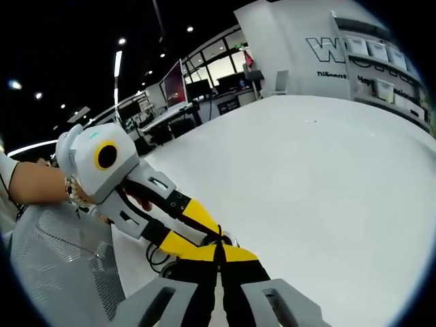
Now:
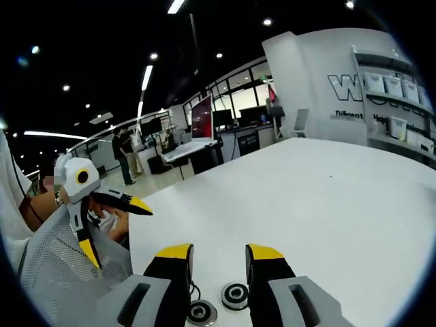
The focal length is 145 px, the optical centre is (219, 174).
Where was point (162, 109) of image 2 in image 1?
[138, 91]
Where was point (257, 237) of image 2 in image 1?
[242, 183]
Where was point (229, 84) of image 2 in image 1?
[203, 56]
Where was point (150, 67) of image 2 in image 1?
[120, 52]
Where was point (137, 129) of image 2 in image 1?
[116, 117]
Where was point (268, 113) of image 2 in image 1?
[246, 78]
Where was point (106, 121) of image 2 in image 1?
[84, 116]
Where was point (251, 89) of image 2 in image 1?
[227, 58]
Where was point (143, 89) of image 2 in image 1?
[116, 76]
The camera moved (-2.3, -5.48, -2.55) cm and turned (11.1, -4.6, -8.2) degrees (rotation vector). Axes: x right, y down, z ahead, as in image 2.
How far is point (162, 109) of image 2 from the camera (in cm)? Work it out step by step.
Match in image 1: (138, 91)
Lens distortion: too large to triangulate
Depth ≈ 480.2 cm
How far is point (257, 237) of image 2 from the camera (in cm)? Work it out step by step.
Match in image 1: (242, 183)
Lens distortion: too large to triangulate
Depth ≈ 25.1 cm
